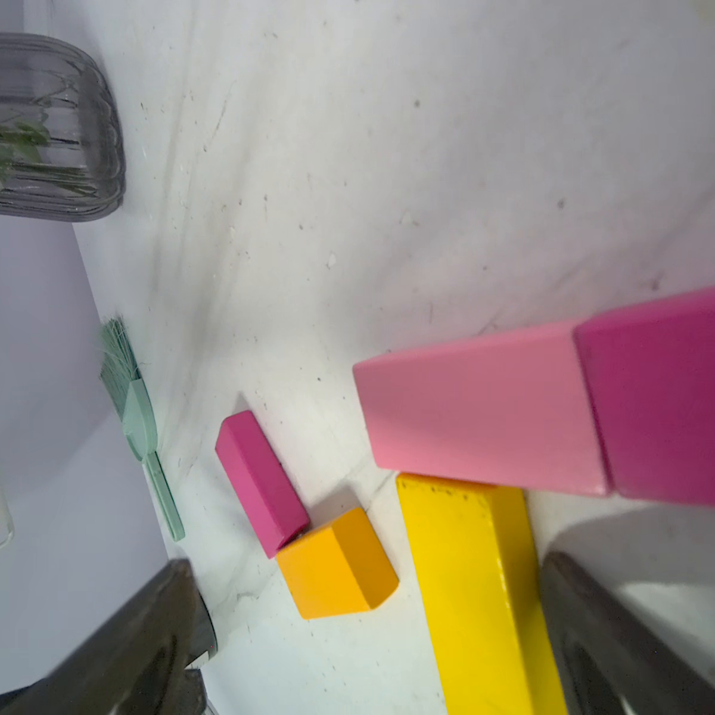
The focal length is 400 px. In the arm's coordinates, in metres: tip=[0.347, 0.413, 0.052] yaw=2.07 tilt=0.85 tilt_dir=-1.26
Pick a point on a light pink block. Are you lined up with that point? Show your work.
Light pink block: at (475, 415)
Spot straight below the gripper: (420, 537)
Offset right in the image: about 0.013 m
Offset up in the image: about 0.039 m
Image right, in the arm's axes = (cos(yaw), sin(yaw)) = (cos(2.07), sin(2.07)) = (-0.479, 0.878)
Image up, in the arm's axes = (-sin(yaw), cos(yaw)) = (-0.878, -0.479)
Move = offset right * image right + offset up * image up = 0.013 * (-0.479, 0.878) + 0.039 * (-0.878, -0.479) = (-0.040, -0.007) m
Target = tip + move = (0.347, 0.413) + (-0.040, -0.007) = (0.307, 0.406) m
Distance to move = sqrt((-0.040)^2 + (-0.007)^2) = 0.041 m
Lined up (within 0.02 m)? 0.041 >= 0.02, so no
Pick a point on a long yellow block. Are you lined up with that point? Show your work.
Long yellow block: at (475, 588)
Spot straight below the gripper: (420, 537)
Offset right in the image: about 0.016 m
Offset up in the image: about -0.003 m
Image right, in the arm's axes = (cos(yaw), sin(yaw)) = (cos(2.07), sin(2.07)) = (-0.479, 0.878)
Image up, in the arm's axes = (-sin(yaw), cos(yaw)) = (-0.878, -0.479)
Move = offset right * image right + offset up * image up = 0.016 * (-0.479, 0.878) + (-0.003) * (-0.878, -0.479) = (-0.005, 0.015) m
Target = tip + move = (0.347, 0.413) + (-0.005, 0.015) = (0.342, 0.428) m
Distance to move = sqrt((-0.005)^2 + 0.015^2) = 0.016 m
Lined up (within 0.02 m)? 0.016 < 0.02, so yes
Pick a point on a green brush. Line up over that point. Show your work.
Green brush: at (138, 409)
Spot straight below the gripper: (420, 537)
Offset right in the image: about -0.324 m
Offset up in the image: about -0.084 m (measured parallel to the ground, though from here the point appears above the landing spot)
Image right, in the arm's axes = (cos(yaw), sin(yaw)) = (cos(2.07), sin(2.07)) = (-0.479, 0.878)
Image up, in the arm's axes = (-sin(yaw), cos(yaw)) = (-0.878, -0.479)
Move = offset right * image right + offset up * image up = -0.324 * (-0.479, 0.878) + (-0.084) * (-0.878, -0.479) = (0.229, -0.244) m
Target = tip + move = (0.347, 0.413) + (0.229, -0.244) = (0.576, 0.169) m
Distance to move = sqrt(0.229^2 + (-0.244)^2) = 0.335 m
Lined up before moving (within 0.02 m)? 0.335 >= 0.02, so no
